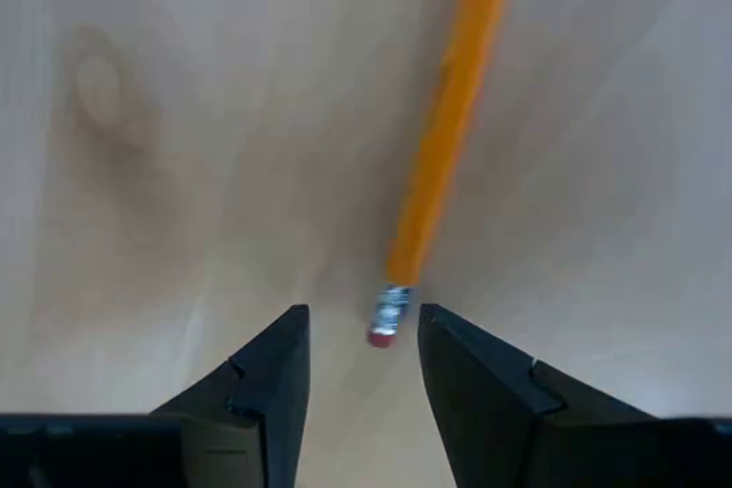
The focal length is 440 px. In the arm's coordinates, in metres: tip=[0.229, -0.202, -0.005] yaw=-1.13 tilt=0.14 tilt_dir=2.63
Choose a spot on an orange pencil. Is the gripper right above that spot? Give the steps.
Orange pencil: at (433, 182)
Going straight down, the gripper lands at: (355, 318)
Error right in the picture: about 0.016 m
Error up in the picture: about 0.038 m
Picture right, in the arm's axes = (cos(yaw), sin(yaw)) = (cos(-1.13), sin(-1.13)) = (0.427, -0.904)
Picture up, in the arm's axes = (-sin(yaw), cos(yaw)) = (0.904, 0.427)
Move = error right * picture right + error up * picture up = 0.016 * (0.427, -0.904) + 0.038 * (0.904, 0.427) = (0.041, 0.002) m
Goal = tip + move = (0.229, -0.202) + (0.041, 0.002) = (0.270, -0.200) m
Length of the move = sqrt(0.041^2 + 0.002^2) = 0.041 m
Lined up (within 0.02 m)? 0.041 >= 0.02, so no
